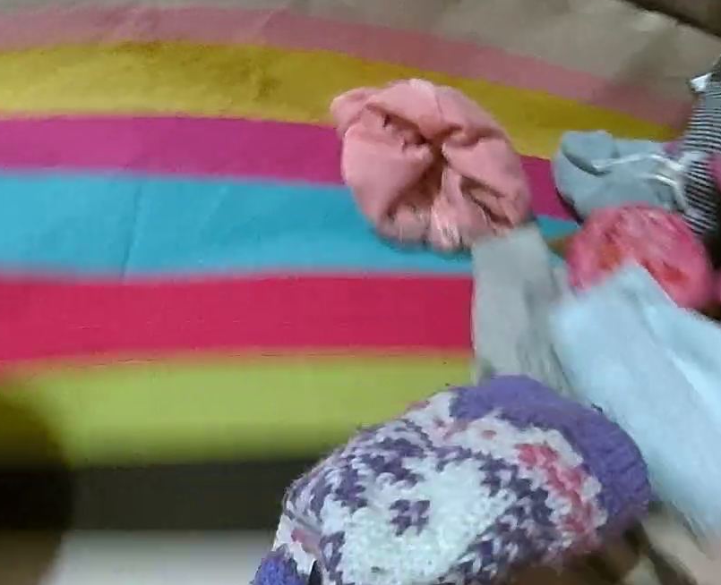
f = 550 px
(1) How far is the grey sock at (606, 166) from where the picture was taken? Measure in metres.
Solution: About 0.280 m.
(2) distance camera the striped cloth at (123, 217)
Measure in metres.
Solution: Somewhere near 0.272 m.
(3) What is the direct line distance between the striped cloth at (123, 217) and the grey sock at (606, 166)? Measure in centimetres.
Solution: approx 25.6 cm
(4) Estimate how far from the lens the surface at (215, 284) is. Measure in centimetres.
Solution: It's 25.5 cm away.
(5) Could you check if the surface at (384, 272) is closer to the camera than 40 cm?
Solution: Yes
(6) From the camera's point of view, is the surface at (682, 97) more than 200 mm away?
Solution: Yes
